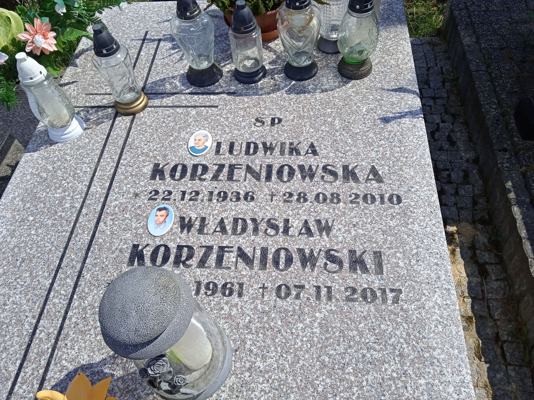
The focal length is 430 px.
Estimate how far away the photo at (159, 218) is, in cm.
98.7
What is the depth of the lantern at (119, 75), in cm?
111.7
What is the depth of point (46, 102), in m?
1.036
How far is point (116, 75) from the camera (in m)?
1.071
